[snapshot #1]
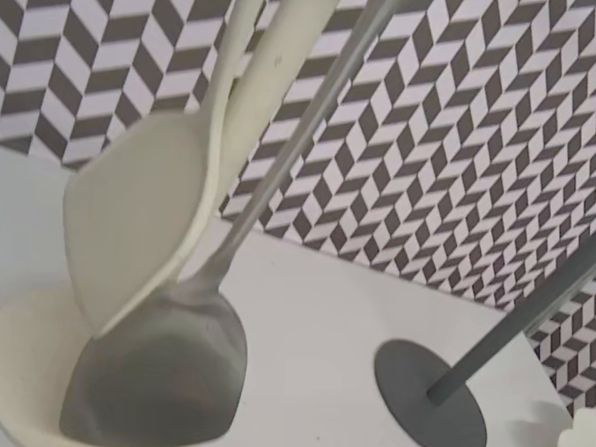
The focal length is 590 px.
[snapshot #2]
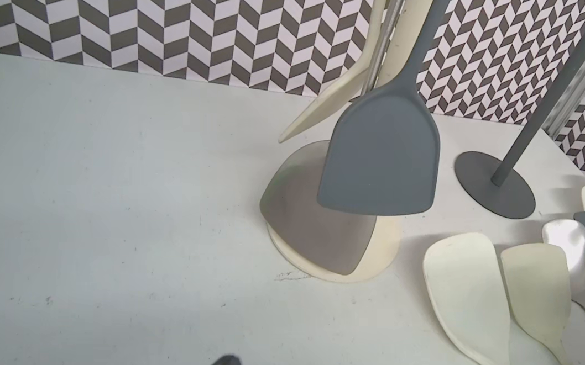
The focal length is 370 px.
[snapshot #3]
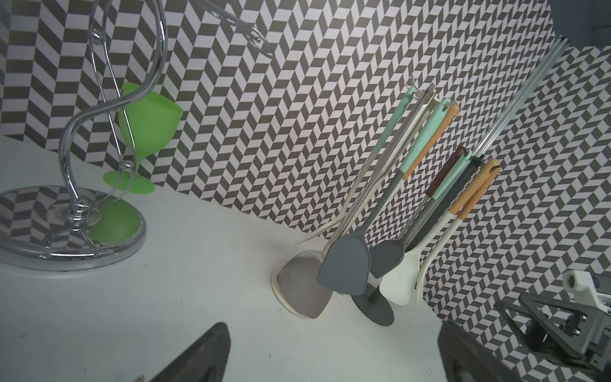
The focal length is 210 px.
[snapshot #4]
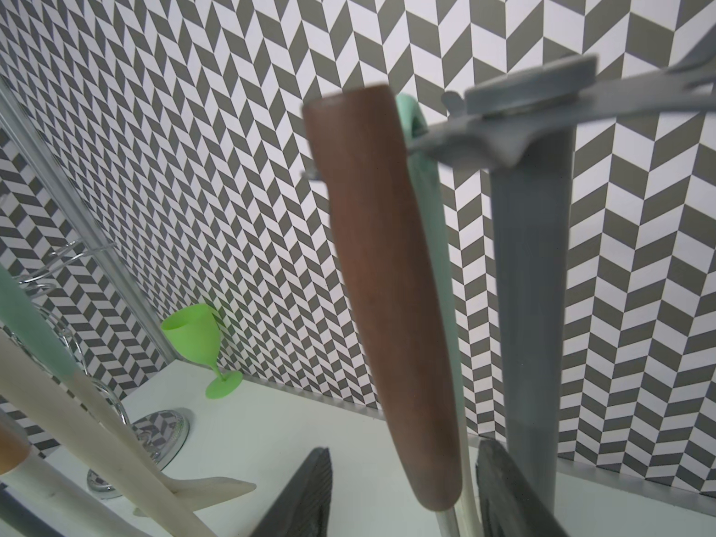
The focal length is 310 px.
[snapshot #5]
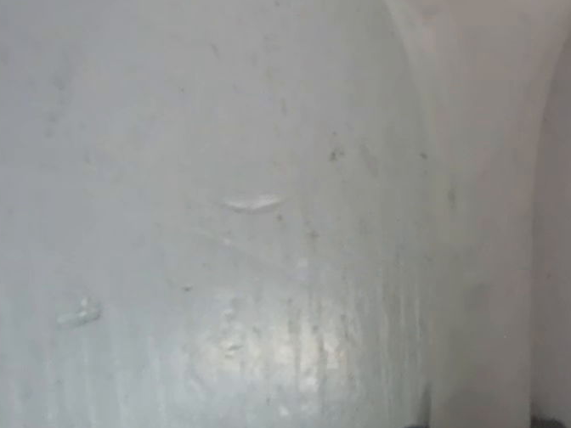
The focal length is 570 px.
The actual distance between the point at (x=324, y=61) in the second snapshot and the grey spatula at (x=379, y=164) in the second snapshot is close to 0.31 m.
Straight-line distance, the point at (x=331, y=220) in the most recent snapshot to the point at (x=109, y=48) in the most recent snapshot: 0.04 m.
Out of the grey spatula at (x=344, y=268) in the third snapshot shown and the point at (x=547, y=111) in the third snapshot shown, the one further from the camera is the point at (x=547, y=111) in the third snapshot shown.
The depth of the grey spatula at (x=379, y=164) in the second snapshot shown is 0.27 m.
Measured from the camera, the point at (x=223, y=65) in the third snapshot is 0.43 m away.
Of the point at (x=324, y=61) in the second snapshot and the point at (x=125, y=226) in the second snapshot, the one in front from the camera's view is the point at (x=125, y=226) in the second snapshot.
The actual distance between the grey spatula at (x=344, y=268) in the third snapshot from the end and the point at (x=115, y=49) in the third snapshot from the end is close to 0.53 m.
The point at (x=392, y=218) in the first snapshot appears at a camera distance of 0.68 m.
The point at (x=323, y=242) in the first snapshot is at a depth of 0.67 m.
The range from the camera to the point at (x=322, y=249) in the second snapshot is 0.34 m.
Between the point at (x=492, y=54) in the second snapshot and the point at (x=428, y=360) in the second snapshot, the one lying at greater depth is the point at (x=492, y=54) in the second snapshot.
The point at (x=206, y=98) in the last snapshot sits 0.09 m from the camera.
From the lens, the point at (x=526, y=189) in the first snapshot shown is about 0.71 m away.
